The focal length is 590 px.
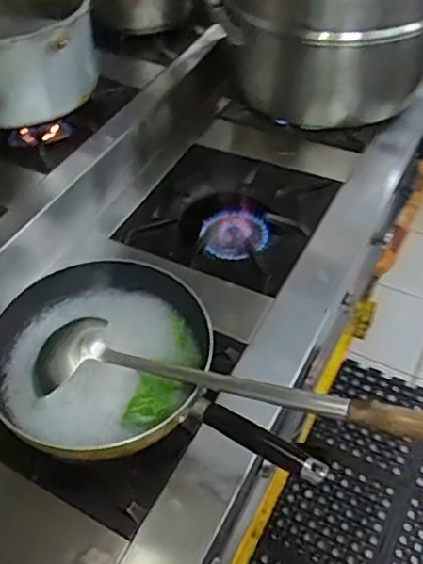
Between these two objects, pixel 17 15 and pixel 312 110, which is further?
pixel 312 110

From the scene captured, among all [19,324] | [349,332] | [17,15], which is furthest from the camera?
[349,332]

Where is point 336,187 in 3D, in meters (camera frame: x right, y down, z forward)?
(0.226, -0.173, 1.098)

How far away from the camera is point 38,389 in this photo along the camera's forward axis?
0.713 meters

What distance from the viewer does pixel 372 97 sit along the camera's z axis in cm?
118.1

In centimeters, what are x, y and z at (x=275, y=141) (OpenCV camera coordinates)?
(12.4, -27.8, 117.5)

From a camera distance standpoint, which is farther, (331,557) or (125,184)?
(331,557)

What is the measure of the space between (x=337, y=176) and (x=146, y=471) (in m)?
0.660

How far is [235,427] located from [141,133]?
729 mm

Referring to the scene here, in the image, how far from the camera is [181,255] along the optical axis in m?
0.985

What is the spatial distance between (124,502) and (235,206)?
59.3 centimetres

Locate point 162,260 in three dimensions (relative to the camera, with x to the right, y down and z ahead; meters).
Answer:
(-0.081, -0.036, 0.951)

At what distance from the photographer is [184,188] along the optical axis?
1061 mm

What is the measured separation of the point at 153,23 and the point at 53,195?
60.2 cm

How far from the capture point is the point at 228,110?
1211mm

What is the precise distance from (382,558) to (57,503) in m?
1.010

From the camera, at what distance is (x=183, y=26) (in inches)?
52.35

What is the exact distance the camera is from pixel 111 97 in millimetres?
1084

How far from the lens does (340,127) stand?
4.067ft

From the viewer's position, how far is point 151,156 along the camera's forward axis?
48.13 inches

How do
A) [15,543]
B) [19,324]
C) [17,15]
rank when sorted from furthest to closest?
[17,15]
[19,324]
[15,543]

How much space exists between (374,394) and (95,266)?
1164 millimetres
